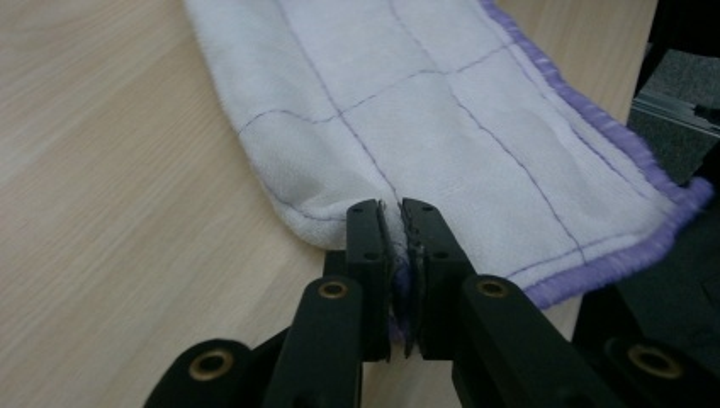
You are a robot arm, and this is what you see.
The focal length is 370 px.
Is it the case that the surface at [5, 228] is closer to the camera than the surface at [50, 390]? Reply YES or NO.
NO
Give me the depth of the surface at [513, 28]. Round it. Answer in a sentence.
The surface at [513, 28] lies at roughly 7 inches from the camera.
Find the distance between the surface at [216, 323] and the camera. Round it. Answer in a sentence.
The distance between the camera and the surface at [216, 323] comes out to 4 inches.
